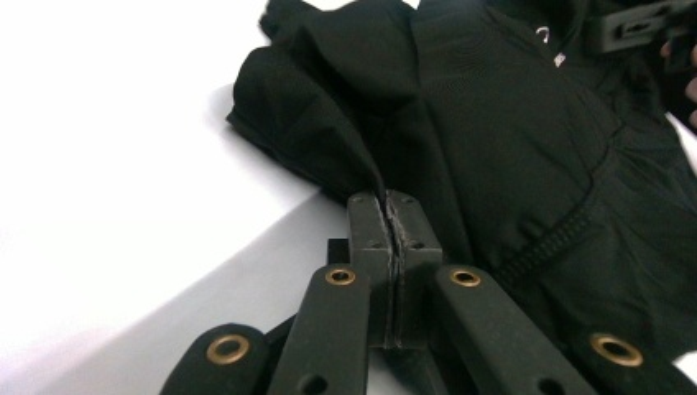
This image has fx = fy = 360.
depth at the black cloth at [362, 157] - 118 millimetres
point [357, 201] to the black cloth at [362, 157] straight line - 19 millimetres
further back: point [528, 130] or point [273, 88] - point [528, 130]
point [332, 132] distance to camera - 121 millimetres
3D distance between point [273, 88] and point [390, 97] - 47 millimetres
